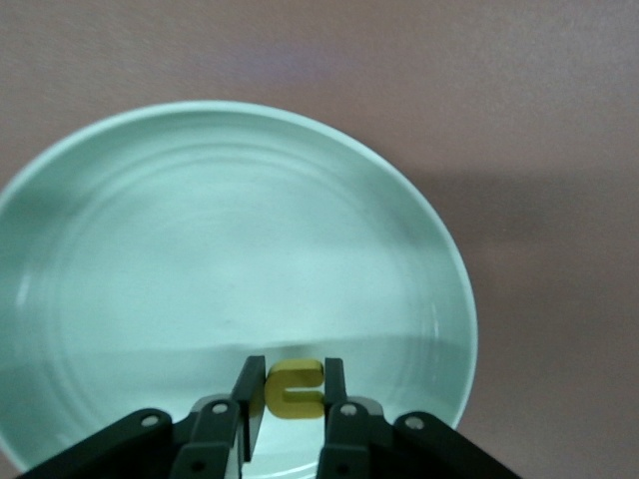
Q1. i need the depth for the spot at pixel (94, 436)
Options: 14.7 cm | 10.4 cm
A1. 10.4 cm

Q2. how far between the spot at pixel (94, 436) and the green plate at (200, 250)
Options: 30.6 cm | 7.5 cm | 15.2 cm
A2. 7.5 cm

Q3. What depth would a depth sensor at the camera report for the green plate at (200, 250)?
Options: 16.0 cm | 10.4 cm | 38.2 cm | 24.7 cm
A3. 16.0 cm

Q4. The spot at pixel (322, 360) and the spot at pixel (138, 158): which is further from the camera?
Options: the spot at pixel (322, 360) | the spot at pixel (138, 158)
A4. the spot at pixel (322, 360)

